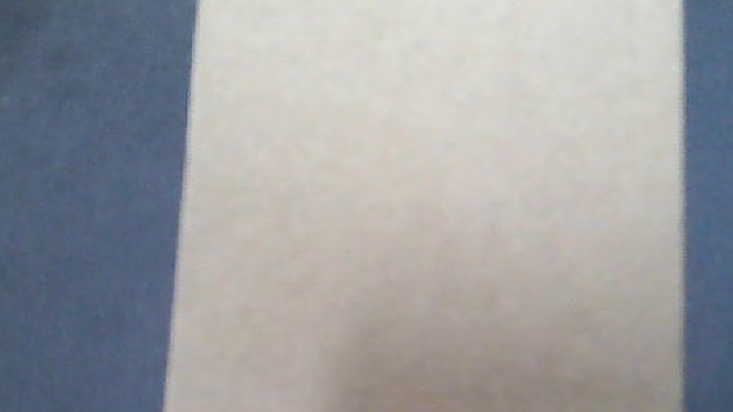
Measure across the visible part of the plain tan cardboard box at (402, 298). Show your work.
True size ≈ 5.2 cm
Endpoints: (177, 298), (681, 298)
Size in the image = 681 − 177 = 504 px
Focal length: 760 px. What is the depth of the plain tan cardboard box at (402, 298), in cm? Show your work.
Distance = focal length × true size ÷ size in the image = 760 × 5.2 ÷ 504 = 7.8 cm
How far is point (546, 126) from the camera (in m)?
0.079
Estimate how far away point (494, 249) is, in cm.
7.8
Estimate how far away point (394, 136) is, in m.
0.080
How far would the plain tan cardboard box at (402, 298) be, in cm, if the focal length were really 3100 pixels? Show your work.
Distance = focal length × true size ÷ size in the image = 3100 × 5.2 ÷ 504 = 32.0 cm
